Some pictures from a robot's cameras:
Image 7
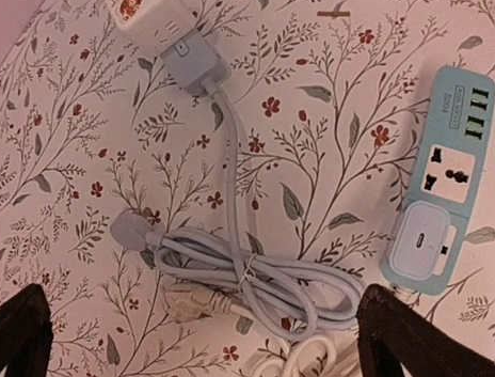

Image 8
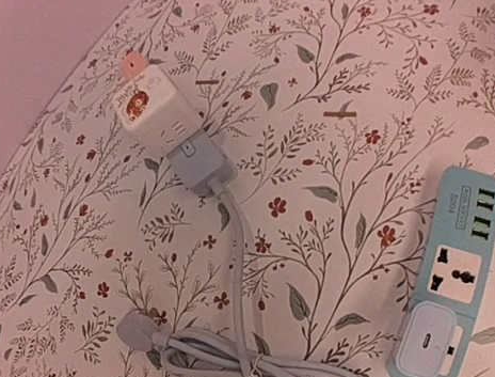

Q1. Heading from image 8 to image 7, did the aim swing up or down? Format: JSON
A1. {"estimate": "down"}

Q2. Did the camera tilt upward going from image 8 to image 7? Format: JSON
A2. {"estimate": "no"}

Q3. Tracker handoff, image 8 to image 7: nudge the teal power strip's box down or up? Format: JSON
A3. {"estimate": "up"}

